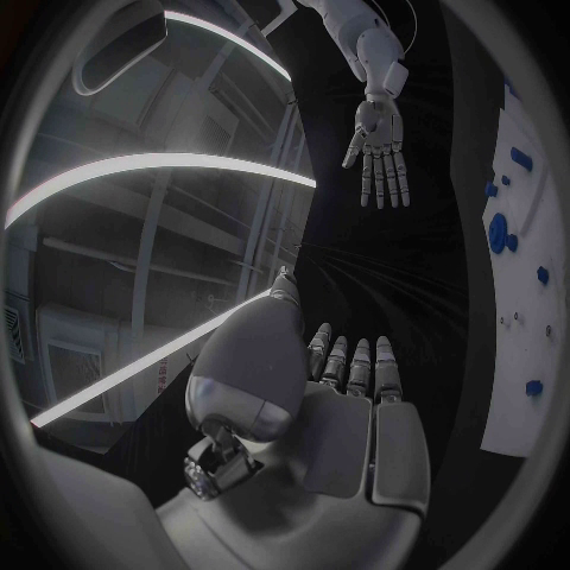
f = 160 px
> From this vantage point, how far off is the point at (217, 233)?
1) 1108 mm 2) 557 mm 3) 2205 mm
3
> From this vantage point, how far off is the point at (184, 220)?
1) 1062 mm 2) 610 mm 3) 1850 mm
3
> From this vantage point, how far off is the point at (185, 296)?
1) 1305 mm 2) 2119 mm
2
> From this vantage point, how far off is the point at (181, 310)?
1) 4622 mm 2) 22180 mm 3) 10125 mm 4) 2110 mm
4
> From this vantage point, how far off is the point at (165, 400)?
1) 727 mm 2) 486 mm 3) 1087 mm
1
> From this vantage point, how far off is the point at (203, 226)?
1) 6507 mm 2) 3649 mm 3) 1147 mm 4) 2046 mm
4
